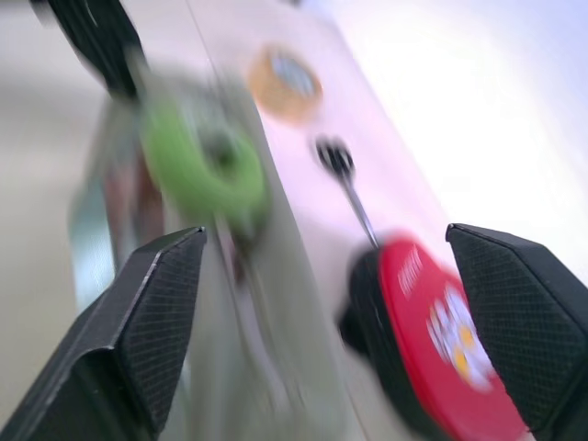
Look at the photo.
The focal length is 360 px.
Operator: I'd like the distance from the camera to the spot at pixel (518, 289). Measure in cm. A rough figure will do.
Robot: About 7 cm.
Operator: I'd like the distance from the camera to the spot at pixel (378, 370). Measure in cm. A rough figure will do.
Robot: About 34 cm.
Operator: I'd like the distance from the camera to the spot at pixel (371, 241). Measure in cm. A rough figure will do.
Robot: About 47 cm.
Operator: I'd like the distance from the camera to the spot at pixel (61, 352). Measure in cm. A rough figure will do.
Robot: About 6 cm.
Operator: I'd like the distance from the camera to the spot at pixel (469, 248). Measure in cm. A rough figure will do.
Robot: About 9 cm.
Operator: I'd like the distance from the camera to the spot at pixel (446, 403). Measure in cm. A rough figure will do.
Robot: About 30 cm.
